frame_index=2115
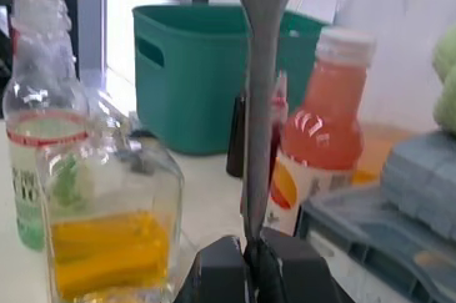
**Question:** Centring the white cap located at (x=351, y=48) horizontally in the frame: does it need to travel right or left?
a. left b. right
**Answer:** a. left

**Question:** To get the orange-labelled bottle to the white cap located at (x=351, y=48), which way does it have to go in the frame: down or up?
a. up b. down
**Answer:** a. up

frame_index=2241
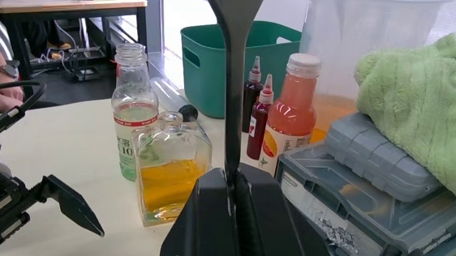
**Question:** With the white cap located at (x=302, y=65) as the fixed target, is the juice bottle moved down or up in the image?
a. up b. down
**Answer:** a. up

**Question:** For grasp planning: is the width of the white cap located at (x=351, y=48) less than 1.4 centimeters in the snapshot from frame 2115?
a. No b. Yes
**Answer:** a. No

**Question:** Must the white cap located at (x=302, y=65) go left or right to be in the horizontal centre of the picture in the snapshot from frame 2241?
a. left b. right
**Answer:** a. left

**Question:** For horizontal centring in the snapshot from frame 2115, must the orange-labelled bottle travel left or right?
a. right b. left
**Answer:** b. left

